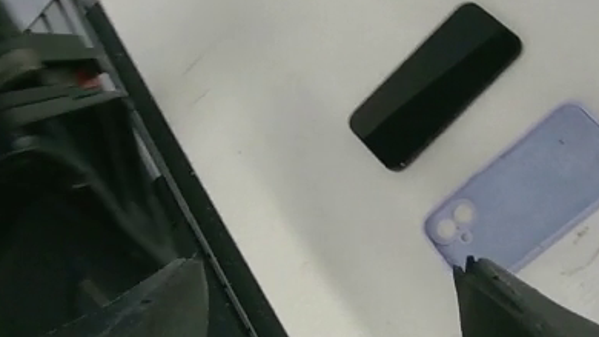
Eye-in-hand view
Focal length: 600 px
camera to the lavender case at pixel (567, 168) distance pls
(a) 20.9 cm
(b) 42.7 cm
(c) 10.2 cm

(b) 42.7 cm

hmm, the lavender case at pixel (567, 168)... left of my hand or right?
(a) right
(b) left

(a) right

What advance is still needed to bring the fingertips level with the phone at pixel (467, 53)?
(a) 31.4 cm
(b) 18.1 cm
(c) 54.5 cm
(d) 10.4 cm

(a) 31.4 cm

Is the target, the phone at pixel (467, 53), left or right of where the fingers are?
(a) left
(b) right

(b) right

